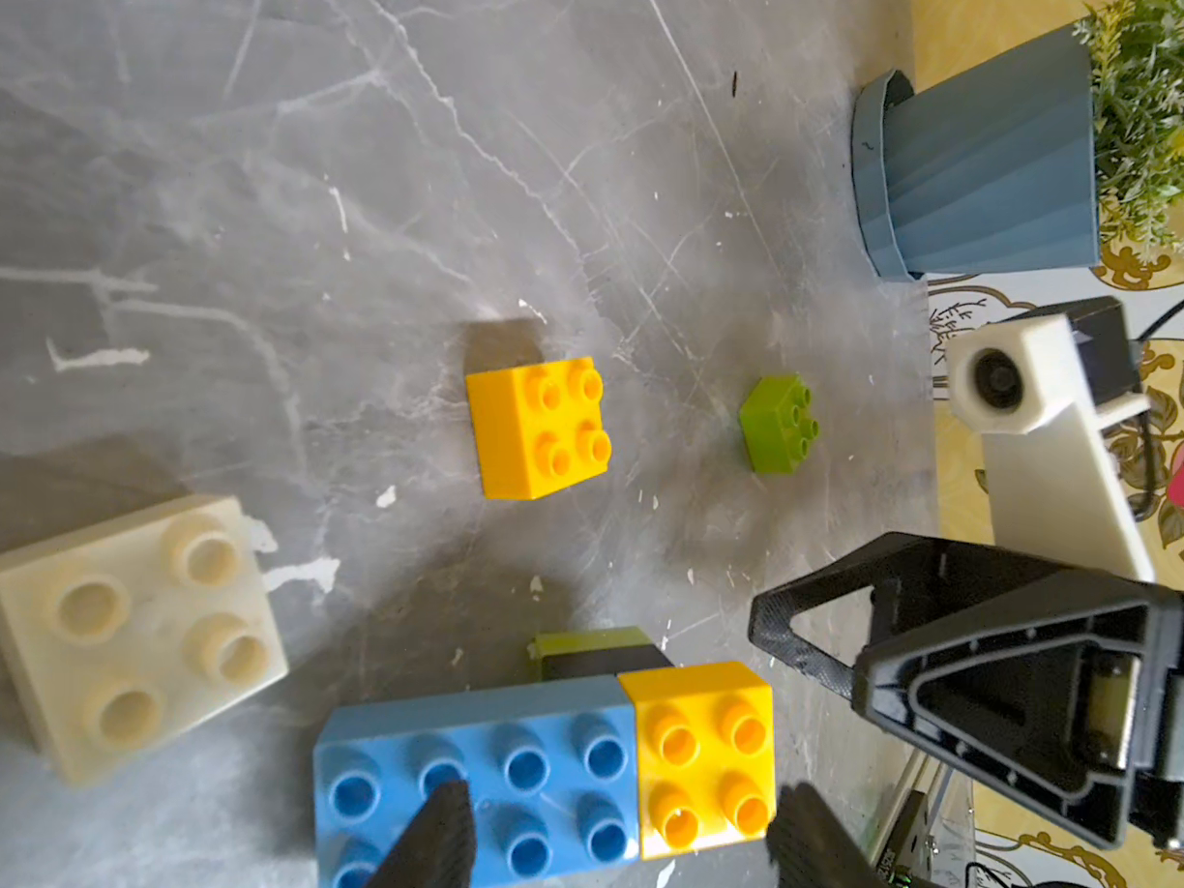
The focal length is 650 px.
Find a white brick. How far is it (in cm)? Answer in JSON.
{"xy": [133, 633], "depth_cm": 9.6}
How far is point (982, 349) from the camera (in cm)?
18.0
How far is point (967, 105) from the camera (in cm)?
38.8
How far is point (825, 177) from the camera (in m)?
0.385
